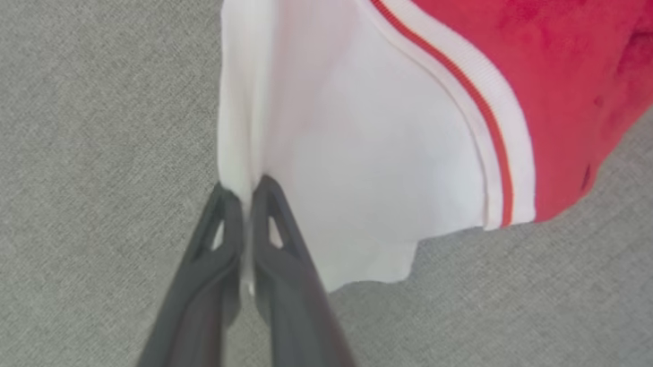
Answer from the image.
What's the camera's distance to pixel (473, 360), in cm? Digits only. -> 19.2
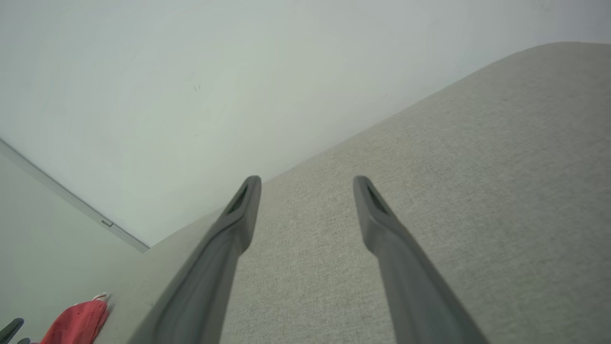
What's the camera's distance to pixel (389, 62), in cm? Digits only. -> 53.1
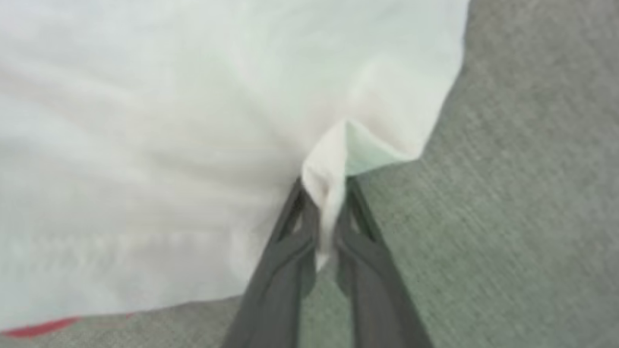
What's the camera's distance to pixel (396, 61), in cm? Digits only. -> 9.2
